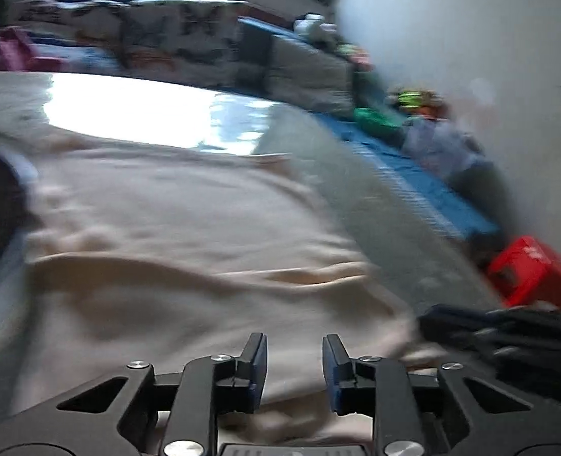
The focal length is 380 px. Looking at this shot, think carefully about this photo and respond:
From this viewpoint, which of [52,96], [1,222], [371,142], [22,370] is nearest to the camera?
[22,370]

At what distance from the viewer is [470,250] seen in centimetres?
147.0

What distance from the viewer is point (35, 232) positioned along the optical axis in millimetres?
210

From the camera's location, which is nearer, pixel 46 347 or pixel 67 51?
pixel 46 347

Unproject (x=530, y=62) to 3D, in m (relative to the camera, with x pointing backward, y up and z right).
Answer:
(-1.586, 0.938, 1.356)

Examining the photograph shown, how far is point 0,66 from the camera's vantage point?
0.910 meters

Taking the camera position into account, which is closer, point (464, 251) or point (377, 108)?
point (464, 251)

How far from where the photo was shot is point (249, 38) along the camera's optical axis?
1.855 meters

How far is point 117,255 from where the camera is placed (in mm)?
219

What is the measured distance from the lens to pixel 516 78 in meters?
1.670

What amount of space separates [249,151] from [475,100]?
1.954 m

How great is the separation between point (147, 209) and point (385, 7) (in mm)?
2697

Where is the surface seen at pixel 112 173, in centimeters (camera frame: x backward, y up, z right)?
(-30.3, 4.9, -14.6)

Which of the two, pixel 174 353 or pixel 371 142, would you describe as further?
pixel 371 142

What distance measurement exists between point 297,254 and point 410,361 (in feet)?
0.416

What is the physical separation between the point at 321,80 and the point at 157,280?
6.860ft

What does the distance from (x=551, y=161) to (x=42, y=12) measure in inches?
97.76

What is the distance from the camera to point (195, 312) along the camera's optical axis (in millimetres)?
221

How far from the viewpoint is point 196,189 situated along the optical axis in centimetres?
33.5

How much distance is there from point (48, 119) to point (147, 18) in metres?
1.436

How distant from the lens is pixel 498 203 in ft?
5.983

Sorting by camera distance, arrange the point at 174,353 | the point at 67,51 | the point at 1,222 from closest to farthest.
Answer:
1. the point at 174,353
2. the point at 1,222
3. the point at 67,51

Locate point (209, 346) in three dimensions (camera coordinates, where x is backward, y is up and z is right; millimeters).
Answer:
(-203, -66, -40)
